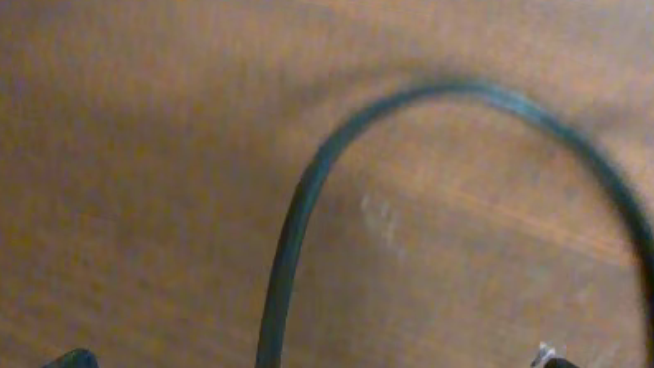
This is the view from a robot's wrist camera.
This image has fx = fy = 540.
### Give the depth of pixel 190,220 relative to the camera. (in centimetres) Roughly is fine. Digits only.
17

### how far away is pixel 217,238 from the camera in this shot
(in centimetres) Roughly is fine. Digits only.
17

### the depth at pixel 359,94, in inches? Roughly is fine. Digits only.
7

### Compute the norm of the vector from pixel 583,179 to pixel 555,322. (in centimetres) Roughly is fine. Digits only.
5

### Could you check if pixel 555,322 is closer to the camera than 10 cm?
No.

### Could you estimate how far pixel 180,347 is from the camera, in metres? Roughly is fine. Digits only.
0.15

